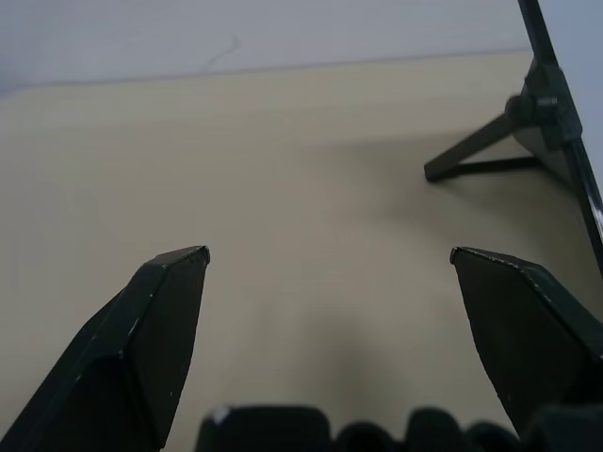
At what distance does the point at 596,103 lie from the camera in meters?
0.14

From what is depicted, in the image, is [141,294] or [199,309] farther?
[199,309]

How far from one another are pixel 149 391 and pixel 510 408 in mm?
72

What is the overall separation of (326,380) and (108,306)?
0.10 m

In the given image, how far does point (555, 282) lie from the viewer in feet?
0.23

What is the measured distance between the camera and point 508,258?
82mm

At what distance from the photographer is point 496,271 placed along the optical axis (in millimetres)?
82

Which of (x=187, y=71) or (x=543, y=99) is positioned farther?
(x=187, y=71)

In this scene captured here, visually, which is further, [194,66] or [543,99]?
[194,66]

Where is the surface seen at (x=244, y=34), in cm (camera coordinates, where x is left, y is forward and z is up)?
(6.5, 42.2, 22.2)

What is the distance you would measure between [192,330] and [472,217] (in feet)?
0.63

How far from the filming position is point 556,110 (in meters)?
0.15

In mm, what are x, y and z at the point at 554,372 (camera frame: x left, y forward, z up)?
(-45, 64, -26)

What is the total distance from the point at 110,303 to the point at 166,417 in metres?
0.03

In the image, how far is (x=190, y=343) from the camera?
0.09 meters

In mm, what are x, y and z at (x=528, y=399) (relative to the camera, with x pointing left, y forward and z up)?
(-44, 71, -34)

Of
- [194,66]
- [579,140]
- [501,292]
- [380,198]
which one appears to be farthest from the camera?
[194,66]

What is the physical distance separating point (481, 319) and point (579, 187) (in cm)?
9.2

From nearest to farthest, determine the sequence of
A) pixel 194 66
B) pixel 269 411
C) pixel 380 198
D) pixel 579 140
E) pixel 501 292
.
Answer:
pixel 269 411
pixel 501 292
pixel 579 140
pixel 380 198
pixel 194 66

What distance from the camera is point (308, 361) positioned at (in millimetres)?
148

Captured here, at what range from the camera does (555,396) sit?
6.4 cm

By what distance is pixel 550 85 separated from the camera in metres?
0.15

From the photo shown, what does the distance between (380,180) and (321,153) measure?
56 millimetres
